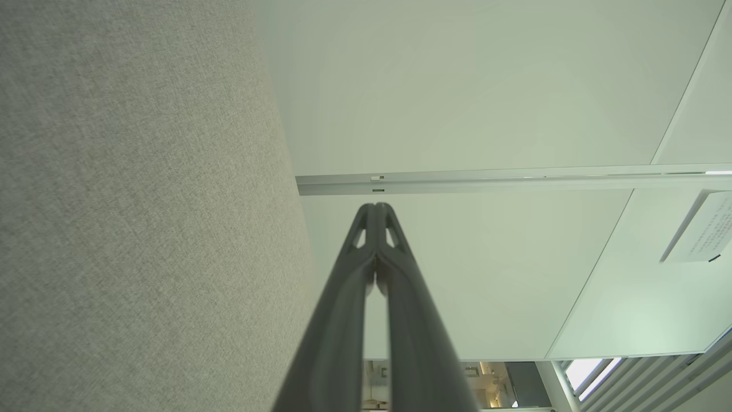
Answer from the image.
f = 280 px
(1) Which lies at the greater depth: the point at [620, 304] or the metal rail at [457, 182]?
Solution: the point at [620, 304]
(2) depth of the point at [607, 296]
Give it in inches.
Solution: about 40.8 inches
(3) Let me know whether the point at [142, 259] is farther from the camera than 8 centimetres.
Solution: yep
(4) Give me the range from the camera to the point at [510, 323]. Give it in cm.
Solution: about 109.7 centimetres
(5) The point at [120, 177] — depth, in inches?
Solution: about 5.9 inches
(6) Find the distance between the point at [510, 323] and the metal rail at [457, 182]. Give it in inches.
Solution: about 27.4 inches
